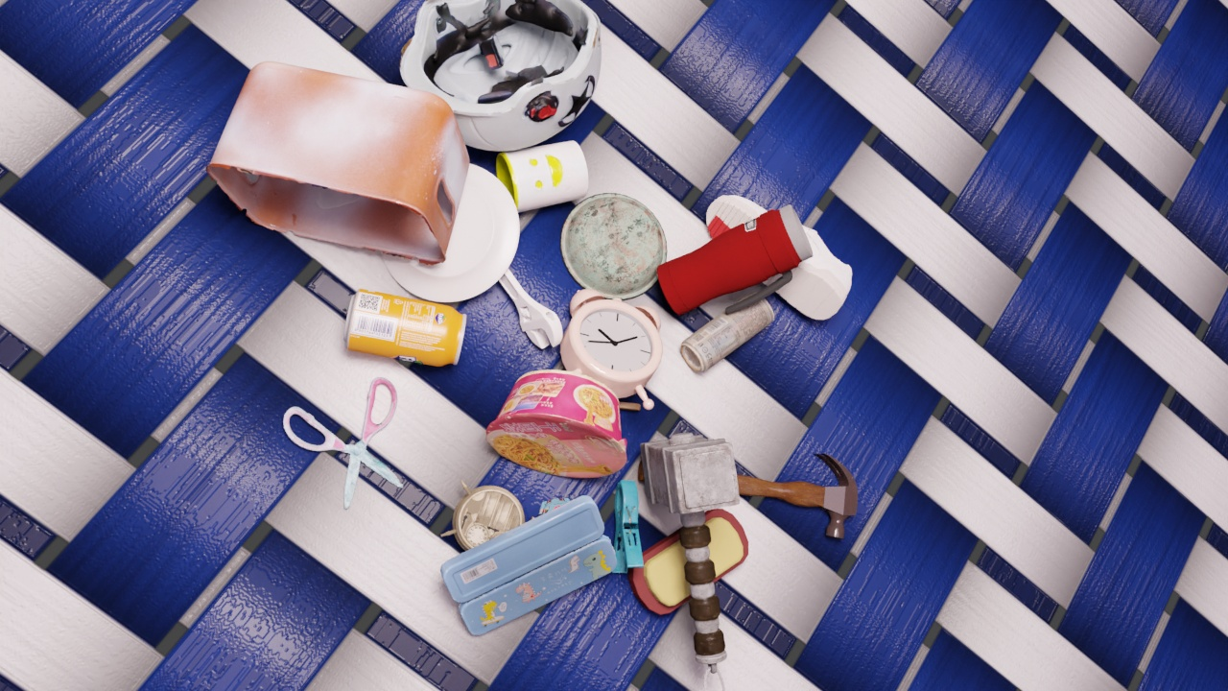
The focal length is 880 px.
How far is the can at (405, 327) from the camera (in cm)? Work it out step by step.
Endpoints: (346, 319), (463, 340)
Physical size: about 15.2 cm
Size in the image = sqrt((463 - 346)^2 + (340 - 319)^2) = 119 px
Depth = focal length * physical size / size in the image = 880 * 15.2 / 119 = 112.4 cm
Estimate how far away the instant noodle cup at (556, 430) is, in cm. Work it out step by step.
Endpoints: (487, 440), (626, 440)
Physical size: about 17.6 cm
Size in the image = 626 - 487 = 139 px
Depth = focal length * physical size / size in the image = 880 * 17.6 / 139 = 111.4 cm
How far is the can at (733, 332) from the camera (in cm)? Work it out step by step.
Endpoints: (685, 362), (769, 302)
Physical size: about 14.5 cm
Size in the image = sqrt((769 - 685)^2 + (362 - 302)^2) = 103 px
Depth = focal length * physical size / size in the image = 880 * 14.5 / 103 = 123.9 cm
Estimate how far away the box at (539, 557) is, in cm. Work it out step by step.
Endpoints: (452, 600), (604, 526)
Physical size: about 21.0 cm
Size in the image = sqrt((604 - 452)^2 + (600 - 526)^2) = 169 px
Depth = focal length * physical size / size in the image = 880 * 21.0 / 169 = 109.3 cm
